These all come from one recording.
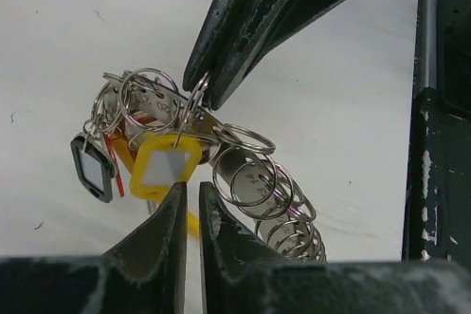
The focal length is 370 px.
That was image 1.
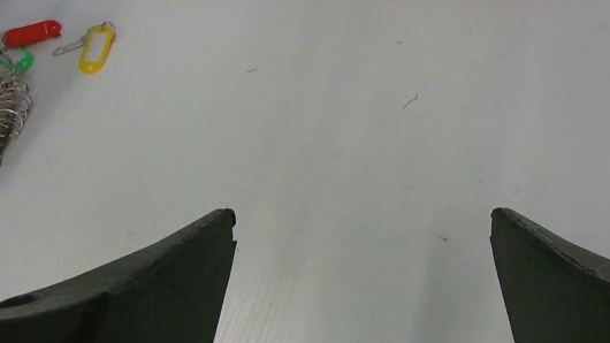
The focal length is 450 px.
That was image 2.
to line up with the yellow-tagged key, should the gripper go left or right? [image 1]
left
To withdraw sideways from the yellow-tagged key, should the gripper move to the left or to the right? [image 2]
right
